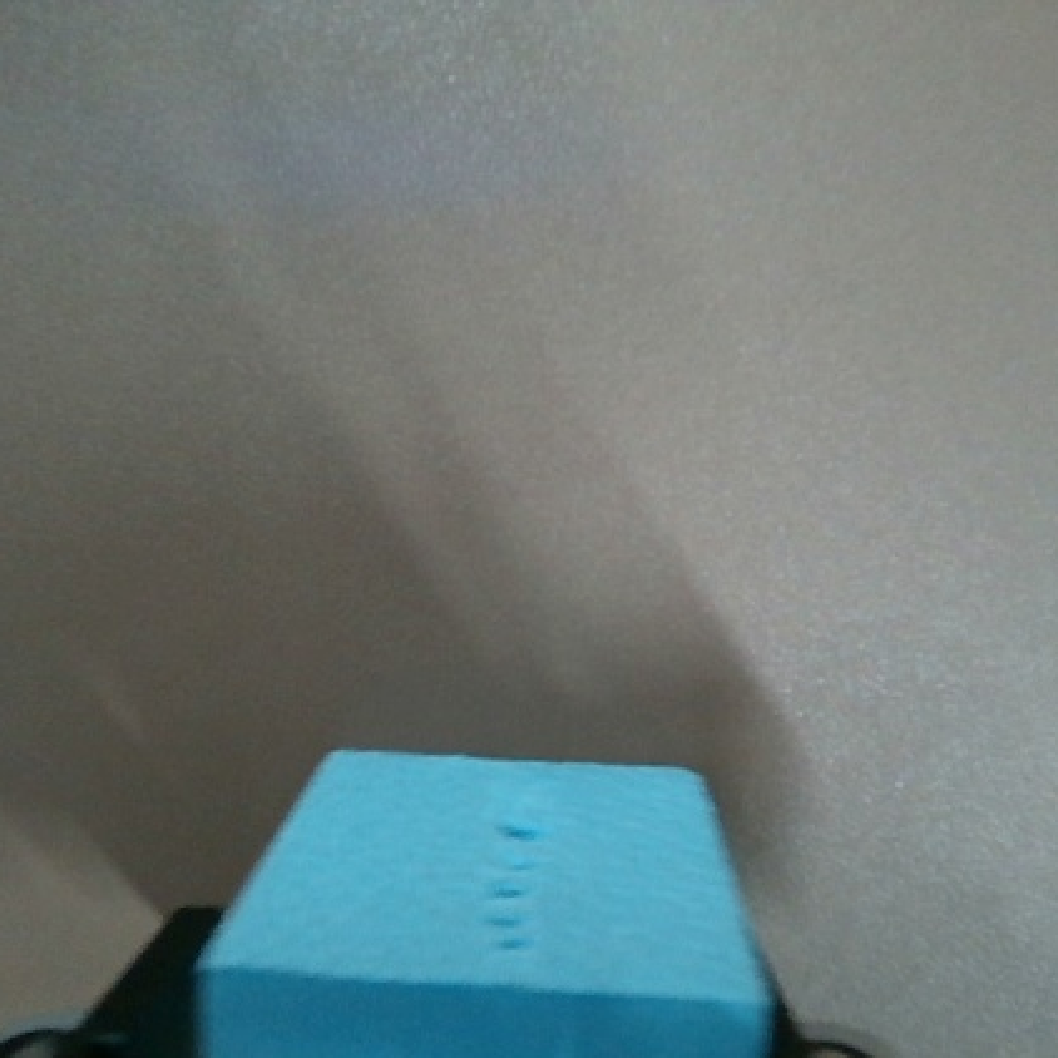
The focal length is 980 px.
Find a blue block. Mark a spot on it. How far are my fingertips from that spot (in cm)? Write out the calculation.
Where the fingertips would meet: pixel (460, 979), depth ≈ 16.4 cm
Blue block: pixel (482, 976), depth ≈ 9.8 cm
Ahead = object depth - fingertip depth = 9.8 - 16.4 = -6.6 cm
Right of the fingertips ≈ 0.6 cm
Down from the fingertips ≈ -2.6 cm
Straight-line distance = √(ahead² + right² + down²) = √((-6.6)² + 0.6² + (-2.6)²) = 7.1 cm
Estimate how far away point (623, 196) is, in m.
0.135
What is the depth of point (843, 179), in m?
0.133
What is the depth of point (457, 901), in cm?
11.0
